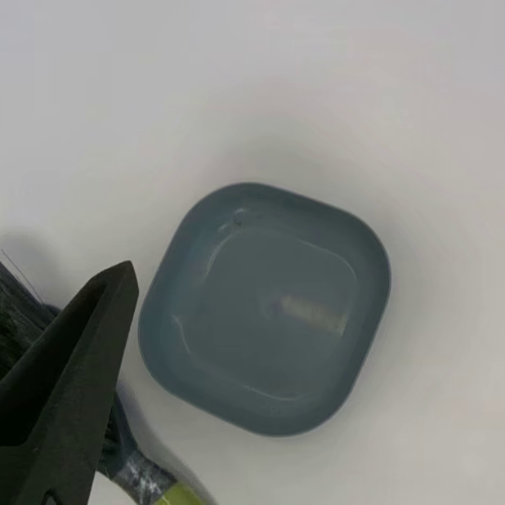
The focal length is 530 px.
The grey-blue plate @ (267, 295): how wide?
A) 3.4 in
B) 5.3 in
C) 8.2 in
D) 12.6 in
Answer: B)
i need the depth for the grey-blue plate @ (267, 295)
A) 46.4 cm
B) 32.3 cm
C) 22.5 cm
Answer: B)
